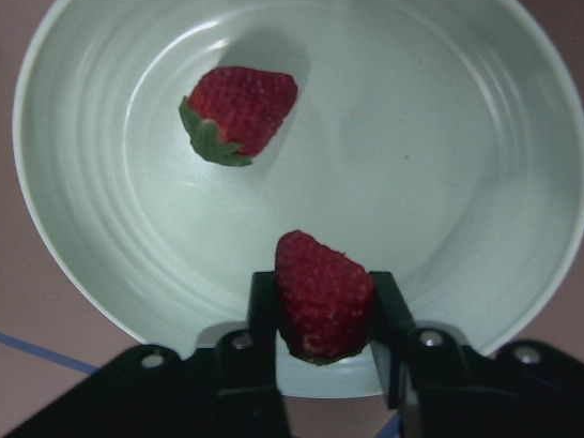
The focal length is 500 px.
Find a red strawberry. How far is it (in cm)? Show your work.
Pixel: (237, 106)
Endpoints: (200, 155), (264, 71)
Size in pixels = √((264 - 200)² + (155 - 71)²) = 106 px
Actual size ≈ 3.4 cm
Distance from the camera = focal length × actual size / size in pixels = 500 × 3.4 / 106 = 16.0 cm
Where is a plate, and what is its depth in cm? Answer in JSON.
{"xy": [430, 154], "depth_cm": 17.8}
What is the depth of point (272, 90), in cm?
15.9
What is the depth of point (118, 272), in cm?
21.6
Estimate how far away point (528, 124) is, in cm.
15.6
